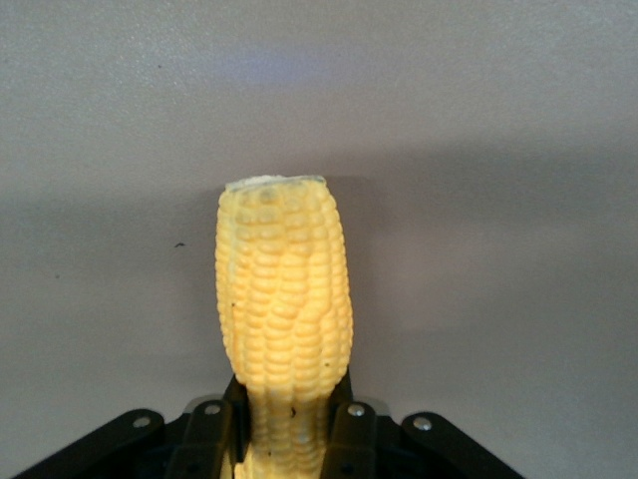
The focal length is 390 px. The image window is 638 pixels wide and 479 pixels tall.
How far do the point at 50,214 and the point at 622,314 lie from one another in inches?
9.70

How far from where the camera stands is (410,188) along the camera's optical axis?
0.151 meters

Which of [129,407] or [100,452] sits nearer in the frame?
[100,452]

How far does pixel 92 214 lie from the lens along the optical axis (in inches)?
6.06

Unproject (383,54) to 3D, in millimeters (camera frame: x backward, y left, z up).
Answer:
(-137, -22, 66)

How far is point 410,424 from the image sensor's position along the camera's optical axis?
0.355 ft

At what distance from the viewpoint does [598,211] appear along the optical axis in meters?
0.154

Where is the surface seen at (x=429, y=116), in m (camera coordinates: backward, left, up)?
(-0.143, -0.040, 0.046)

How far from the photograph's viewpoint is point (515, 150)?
0.147 metres

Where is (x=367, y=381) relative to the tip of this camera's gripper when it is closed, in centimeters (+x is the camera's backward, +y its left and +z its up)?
(-1.5, -3.2, -0.5)

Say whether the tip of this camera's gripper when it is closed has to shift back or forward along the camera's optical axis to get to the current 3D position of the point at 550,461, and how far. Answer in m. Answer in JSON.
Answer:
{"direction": "forward", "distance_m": 0.030}

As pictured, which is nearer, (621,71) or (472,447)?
(472,447)

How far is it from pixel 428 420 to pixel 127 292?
130mm

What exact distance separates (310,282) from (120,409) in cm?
13.1

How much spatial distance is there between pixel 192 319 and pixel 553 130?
165mm

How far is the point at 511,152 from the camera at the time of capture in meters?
0.147

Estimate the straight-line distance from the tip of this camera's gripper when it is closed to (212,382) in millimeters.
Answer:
43

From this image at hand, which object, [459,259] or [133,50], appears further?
[459,259]

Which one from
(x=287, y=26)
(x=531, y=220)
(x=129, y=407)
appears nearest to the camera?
(x=287, y=26)

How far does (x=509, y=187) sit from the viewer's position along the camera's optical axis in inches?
5.96

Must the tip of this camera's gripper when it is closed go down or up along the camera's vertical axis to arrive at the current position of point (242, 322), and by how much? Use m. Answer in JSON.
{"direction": "up", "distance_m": 0.034}

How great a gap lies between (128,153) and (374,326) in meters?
0.123

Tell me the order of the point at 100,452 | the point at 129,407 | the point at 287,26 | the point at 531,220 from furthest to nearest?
1. the point at 129,407
2. the point at 531,220
3. the point at 287,26
4. the point at 100,452

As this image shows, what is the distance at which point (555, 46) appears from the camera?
0.447 ft

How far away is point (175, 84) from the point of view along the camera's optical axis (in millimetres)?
139

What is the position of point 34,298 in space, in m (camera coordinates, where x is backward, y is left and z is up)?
(-0.165, 0.124, -0.025)

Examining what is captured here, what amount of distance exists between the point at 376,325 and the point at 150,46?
0.140 metres
